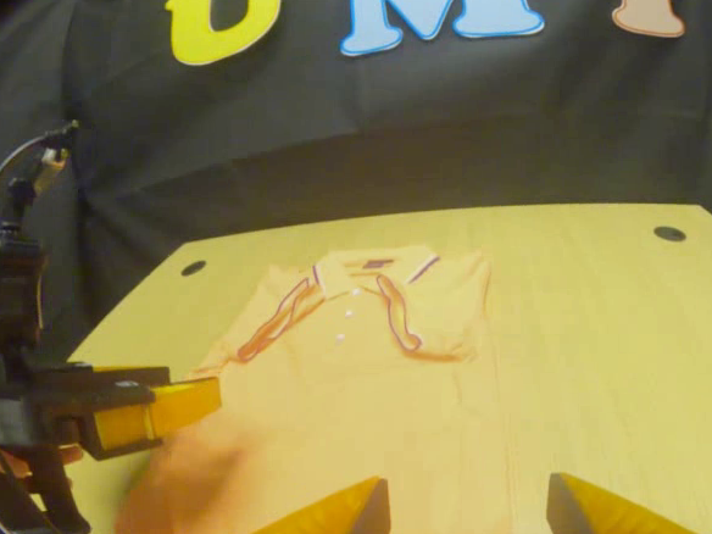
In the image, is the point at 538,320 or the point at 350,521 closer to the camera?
the point at 350,521

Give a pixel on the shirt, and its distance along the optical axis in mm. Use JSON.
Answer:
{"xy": [365, 415], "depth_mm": 304}

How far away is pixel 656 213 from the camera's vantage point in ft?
1.727

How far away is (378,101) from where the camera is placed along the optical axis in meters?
0.641

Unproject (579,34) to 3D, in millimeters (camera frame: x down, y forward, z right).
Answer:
(-482, 482, 335)

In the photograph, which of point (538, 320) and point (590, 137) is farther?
point (590, 137)

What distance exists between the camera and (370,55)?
1.989ft

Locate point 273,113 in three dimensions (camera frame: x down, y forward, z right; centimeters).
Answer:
(-33.5, 70.0, -17.7)

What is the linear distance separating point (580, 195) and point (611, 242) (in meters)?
0.191

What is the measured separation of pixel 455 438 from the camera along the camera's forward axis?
0.261 m

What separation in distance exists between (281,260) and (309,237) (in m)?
0.091

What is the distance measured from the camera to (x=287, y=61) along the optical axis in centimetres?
64.6

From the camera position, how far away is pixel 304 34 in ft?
2.015

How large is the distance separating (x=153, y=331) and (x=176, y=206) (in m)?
0.428

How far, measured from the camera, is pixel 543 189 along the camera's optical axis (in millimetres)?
638

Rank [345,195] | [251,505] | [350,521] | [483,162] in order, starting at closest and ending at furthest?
1. [350,521]
2. [251,505]
3. [483,162]
4. [345,195]

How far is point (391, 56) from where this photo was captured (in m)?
0.598

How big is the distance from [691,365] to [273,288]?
1.613 ft
